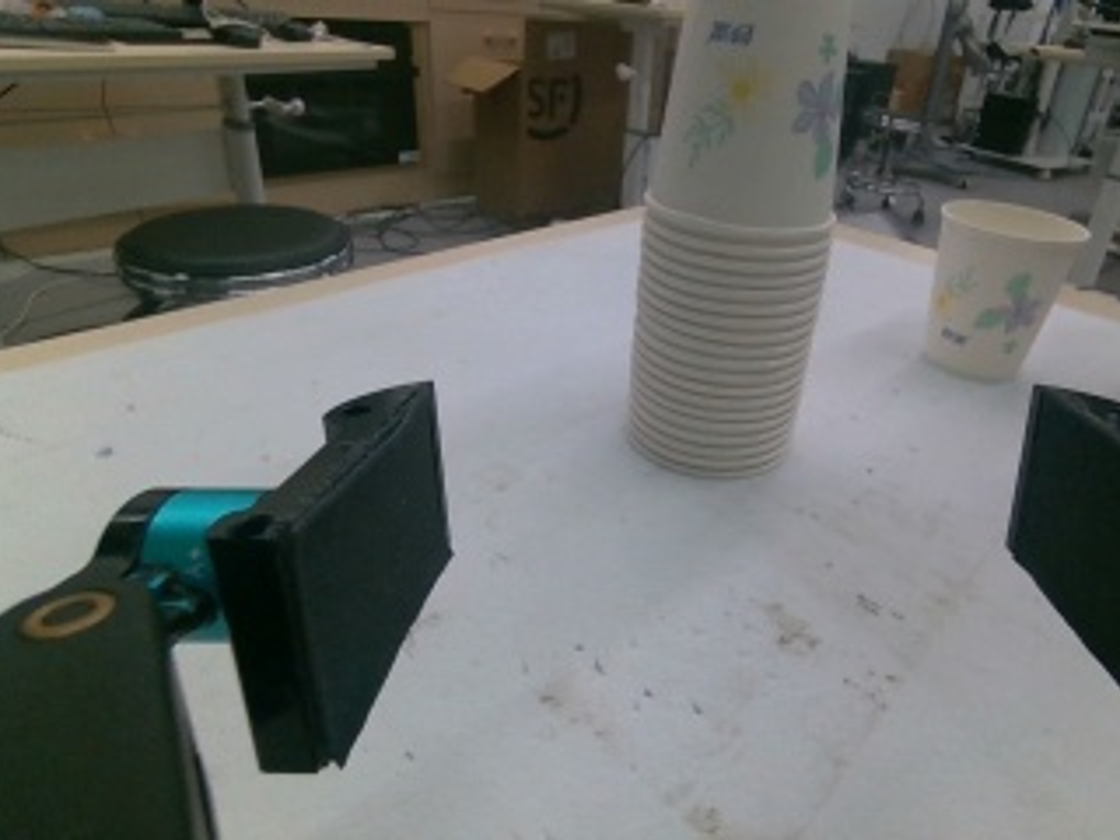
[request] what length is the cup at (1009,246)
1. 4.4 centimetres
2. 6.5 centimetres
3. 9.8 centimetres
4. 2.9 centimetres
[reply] 3
